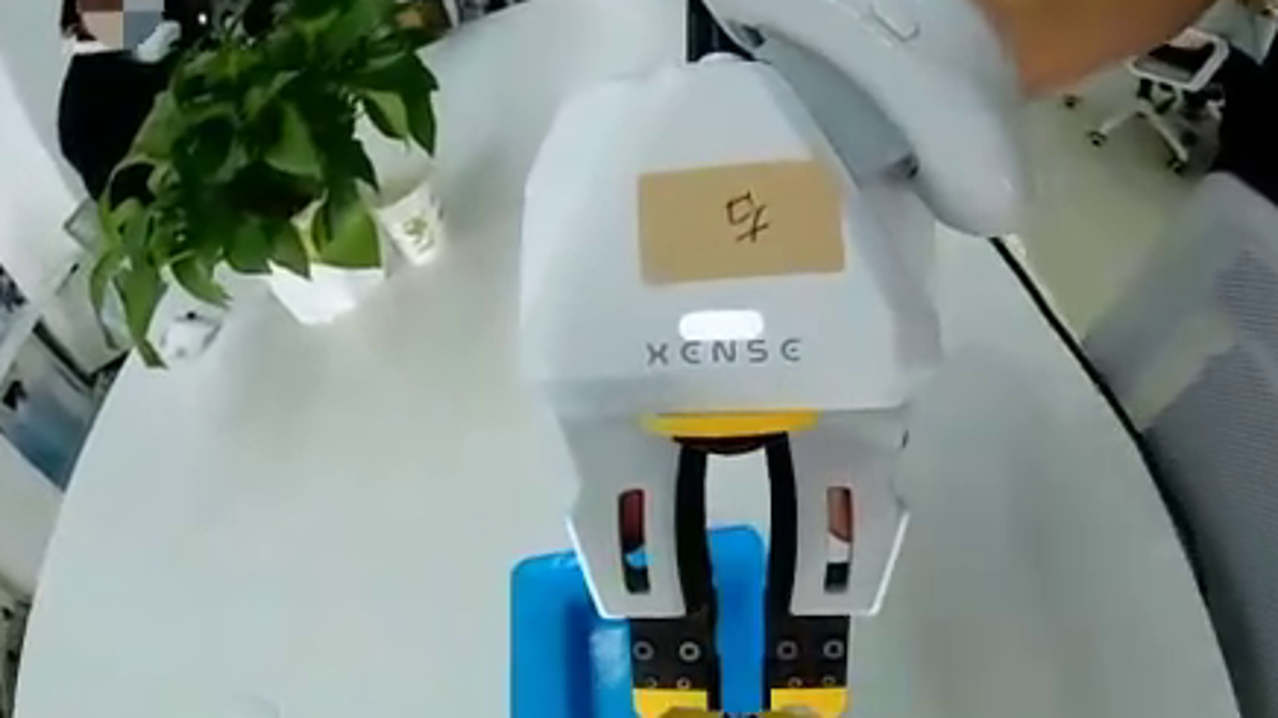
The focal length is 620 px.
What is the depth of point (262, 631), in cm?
32.9
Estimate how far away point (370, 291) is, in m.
0.53
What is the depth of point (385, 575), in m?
0.35
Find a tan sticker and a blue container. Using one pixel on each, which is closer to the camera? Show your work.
Tan sticker: pixel (754, 218), depth ≈ 7.3 cm
Blue container: pixel (570, 657), depth ≈ 30.1 cm
Comparison: 7.3 < 30.1
Closer to the camera: tan sticker
